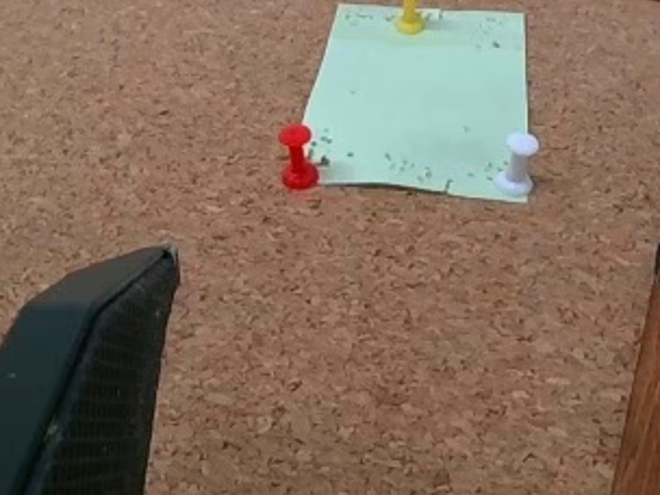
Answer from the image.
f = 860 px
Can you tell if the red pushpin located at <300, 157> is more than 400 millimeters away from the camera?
No.
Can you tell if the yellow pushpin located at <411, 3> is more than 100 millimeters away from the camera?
Yes.
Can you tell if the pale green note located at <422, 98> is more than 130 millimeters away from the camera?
Yes.
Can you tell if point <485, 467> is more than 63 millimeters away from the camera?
Yes.
